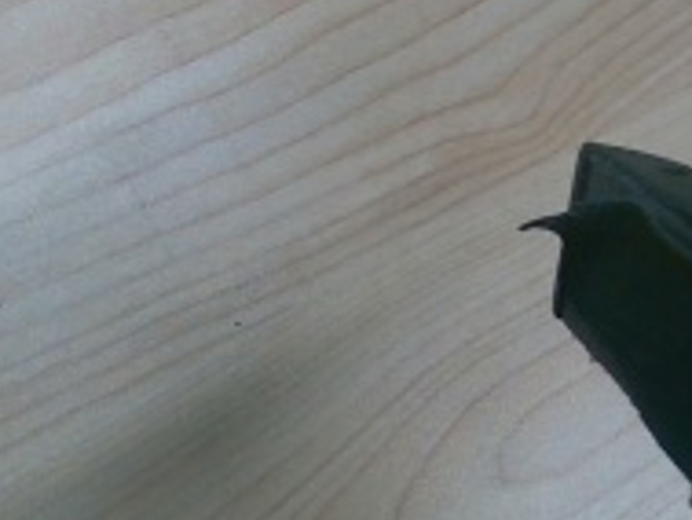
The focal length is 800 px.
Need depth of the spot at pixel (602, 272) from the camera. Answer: 0.100 m
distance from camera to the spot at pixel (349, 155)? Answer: 0.164 m
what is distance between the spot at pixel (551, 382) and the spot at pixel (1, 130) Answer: 0.118 m
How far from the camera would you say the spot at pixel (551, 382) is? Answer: 0.158 m
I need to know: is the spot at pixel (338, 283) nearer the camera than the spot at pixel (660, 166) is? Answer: no
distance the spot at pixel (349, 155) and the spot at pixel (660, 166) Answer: 0.074 m
